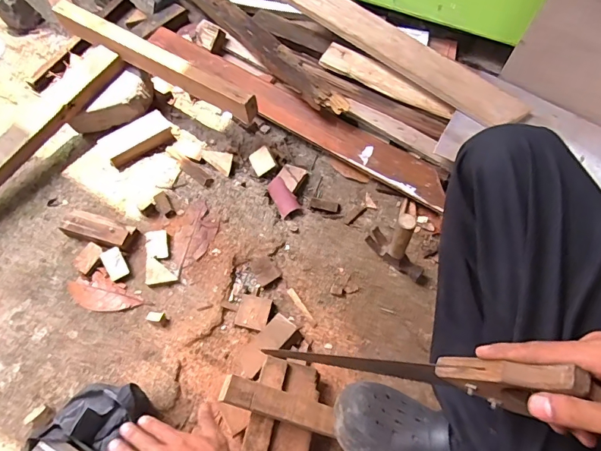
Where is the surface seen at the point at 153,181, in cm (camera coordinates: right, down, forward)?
(-32.6, -9.7, 94.3)

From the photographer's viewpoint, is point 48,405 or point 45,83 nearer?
point 48,405

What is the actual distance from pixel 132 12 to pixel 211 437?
3.742ft

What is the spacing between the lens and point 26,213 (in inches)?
35.91

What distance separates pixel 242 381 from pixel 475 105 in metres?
0.751

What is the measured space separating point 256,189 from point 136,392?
0.465 m

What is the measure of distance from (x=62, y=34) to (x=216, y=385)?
1048mm

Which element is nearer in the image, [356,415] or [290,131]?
[356,415]

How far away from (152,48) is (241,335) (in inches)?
24.40

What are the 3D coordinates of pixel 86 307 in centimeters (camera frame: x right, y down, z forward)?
(-40.9, 15.8, 81.4)

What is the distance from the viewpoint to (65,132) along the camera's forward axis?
39.53 inches

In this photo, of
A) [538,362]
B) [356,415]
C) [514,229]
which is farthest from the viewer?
[356,415]

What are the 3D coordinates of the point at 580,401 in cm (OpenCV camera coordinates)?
(19.5, 12.3, 29.7)

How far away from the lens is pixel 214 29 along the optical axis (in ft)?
3.480

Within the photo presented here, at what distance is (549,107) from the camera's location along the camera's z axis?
96.4 centimetres

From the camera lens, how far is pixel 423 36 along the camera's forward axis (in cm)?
109.7

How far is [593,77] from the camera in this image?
0.946 meters

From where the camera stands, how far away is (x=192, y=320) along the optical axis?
2.644 feet

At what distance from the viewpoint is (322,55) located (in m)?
1.043

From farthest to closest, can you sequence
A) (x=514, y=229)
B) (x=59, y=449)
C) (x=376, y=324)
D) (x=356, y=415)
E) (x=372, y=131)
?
1. (x=372, y=131)
2. (x=376, y=324)
3. (x=59, y=449)
4. (x=356, y=415)
5. (x=514, y=229)

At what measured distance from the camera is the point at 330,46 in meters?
1.005

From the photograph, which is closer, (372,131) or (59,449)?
(59,449)

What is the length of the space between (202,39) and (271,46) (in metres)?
0.194
